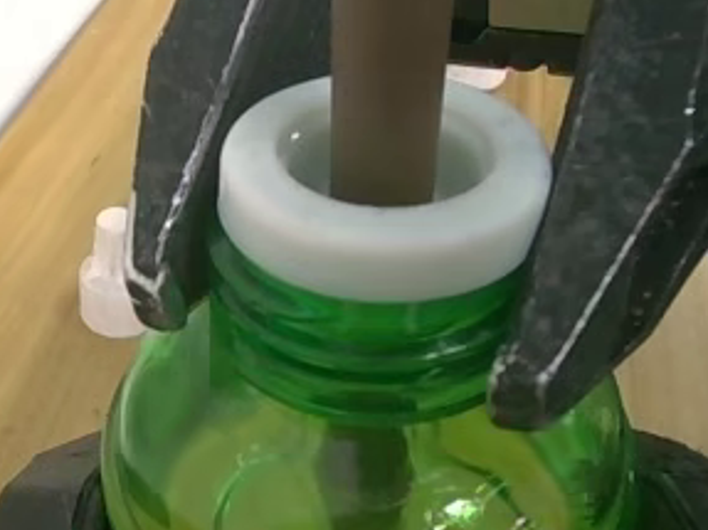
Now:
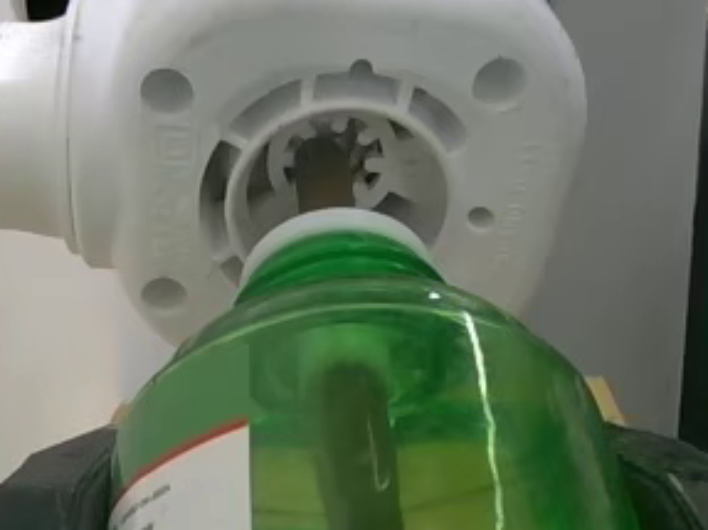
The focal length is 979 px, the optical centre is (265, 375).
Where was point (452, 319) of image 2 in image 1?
moved
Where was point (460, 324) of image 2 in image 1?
moved
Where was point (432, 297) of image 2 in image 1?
moved
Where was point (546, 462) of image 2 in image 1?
on the gripper
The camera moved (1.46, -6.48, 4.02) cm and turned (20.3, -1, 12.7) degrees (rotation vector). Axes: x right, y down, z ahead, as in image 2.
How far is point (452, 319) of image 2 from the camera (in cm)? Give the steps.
Match in image 1: it moved, so can't triangulate
Depth by eye ≈ 7.4 cm
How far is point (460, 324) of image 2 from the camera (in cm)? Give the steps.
Match in image 1: it moved, so can't triangulate
Depth by eye ≈ 7.4 cm
